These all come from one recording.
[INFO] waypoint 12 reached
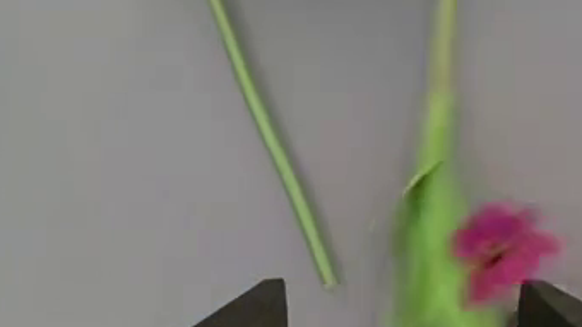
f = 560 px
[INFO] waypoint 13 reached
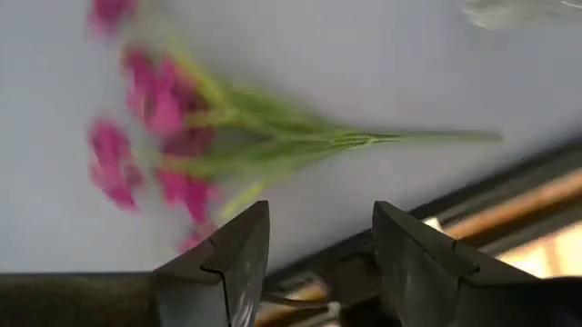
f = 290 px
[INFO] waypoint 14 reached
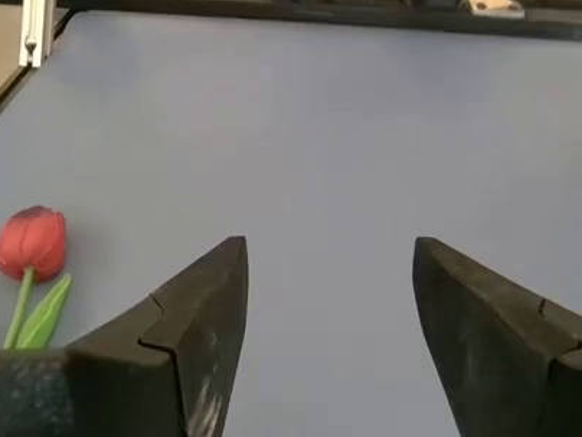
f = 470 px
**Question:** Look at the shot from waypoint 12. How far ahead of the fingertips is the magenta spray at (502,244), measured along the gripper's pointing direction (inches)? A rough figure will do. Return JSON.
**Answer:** {"estimate_in": 3}

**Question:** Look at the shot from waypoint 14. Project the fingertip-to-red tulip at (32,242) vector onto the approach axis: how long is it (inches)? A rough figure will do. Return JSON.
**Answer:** {"estimate_in": 5}

